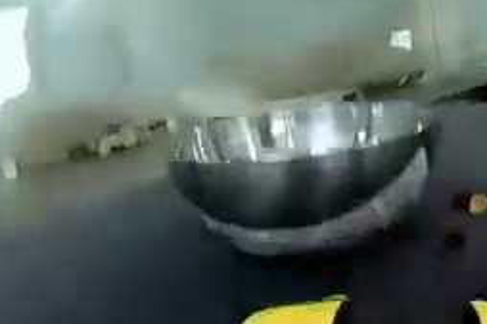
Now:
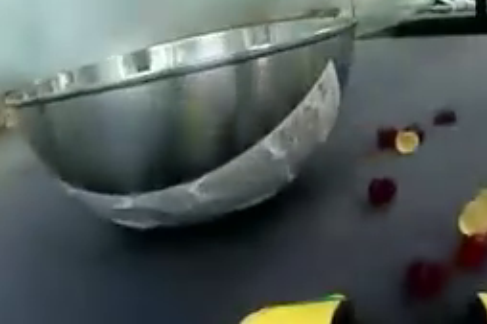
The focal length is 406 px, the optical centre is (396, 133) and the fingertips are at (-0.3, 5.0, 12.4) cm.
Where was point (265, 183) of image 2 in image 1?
[367, 229]
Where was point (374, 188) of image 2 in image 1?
[449, 237]
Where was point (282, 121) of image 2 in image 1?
[385, 189]
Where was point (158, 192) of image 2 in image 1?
[285, 231]
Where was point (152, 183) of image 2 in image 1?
[281, 224]
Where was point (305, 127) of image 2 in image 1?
[402, 192]
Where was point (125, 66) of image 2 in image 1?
[250, 128]
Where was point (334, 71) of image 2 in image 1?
[423, 151]
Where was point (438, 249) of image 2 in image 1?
out of view
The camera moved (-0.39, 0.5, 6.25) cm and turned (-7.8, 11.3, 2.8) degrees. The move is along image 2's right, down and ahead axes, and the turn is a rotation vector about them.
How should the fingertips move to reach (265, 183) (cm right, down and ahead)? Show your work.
Match in image 1: (367, 229)
Lens distortion: too large to triangulate
Depth by eye ≈ 17.1 cm
Right of the camera ≈ -5.7 cm
Down from the camera ≈ 2.2 cm
From the fingertips = (right, down, depth) - fingertips = (-5.7, 2.2, 17.1) - (-0.3, 5.0, 12.4) = (-5.4, -2.8, 4.7) cm
Would the fingertips close on that exact spot? no
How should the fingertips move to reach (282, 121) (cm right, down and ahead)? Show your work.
Match in image 1: (385, 189)
Lens distortion: too large to triangulate
Depth by eye ≈ 15.6 cm
Right of the camera = (x - centre x) × depth / focal length = (282 - 396) × 15.6 / 406 = -4.4 cm
Down from the camera = (y - centre y) × depth / focal length = (121 - 133) × 15.6 / 406 = -0.5 cm
From the fingertips = (right, down, depth) - fingertips = (-4.4, -0.5, 15.6) - (-0.3, 5.0, 12.4) = (-4.1, -5.5, 3.2) cm
Would the fingertips close on that exact spot? no
